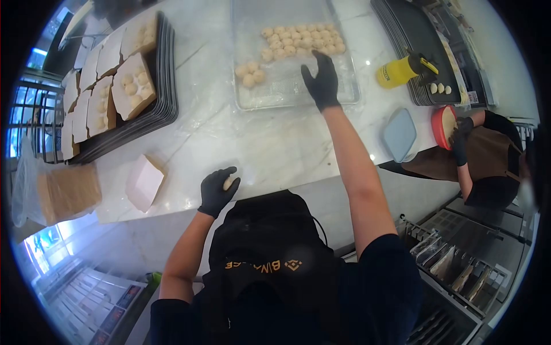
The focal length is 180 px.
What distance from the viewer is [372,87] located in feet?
1.64

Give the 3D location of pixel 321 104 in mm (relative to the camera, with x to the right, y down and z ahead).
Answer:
(110, -157, 399)

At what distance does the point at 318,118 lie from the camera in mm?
521

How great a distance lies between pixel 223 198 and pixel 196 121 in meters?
0.25

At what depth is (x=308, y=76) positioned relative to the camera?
386 millimetres

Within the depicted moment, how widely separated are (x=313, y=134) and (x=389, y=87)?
0.38 m

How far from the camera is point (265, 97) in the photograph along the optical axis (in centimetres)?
48.5

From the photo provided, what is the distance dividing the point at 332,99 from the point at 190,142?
0.43 m

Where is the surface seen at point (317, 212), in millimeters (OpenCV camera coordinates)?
(331, 349, 1369)

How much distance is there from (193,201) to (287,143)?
363 mm

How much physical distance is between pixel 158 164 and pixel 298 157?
469mm

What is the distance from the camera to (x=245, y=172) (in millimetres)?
538

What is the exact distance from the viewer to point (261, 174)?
0.55 metres

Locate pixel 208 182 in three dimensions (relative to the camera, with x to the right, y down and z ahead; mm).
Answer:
(-183, 37, 452)

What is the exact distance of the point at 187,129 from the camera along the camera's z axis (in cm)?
48.6

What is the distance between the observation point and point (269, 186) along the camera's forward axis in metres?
0.56

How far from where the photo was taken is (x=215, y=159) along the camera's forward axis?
1.712 ft

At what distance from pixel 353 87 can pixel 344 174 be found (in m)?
0.32

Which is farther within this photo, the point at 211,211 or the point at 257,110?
the point at 257,110
